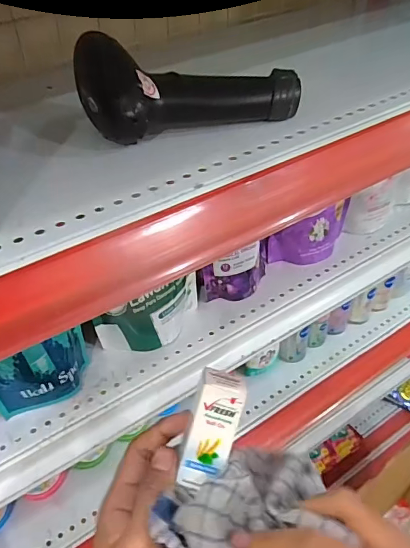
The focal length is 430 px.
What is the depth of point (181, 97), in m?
0.291
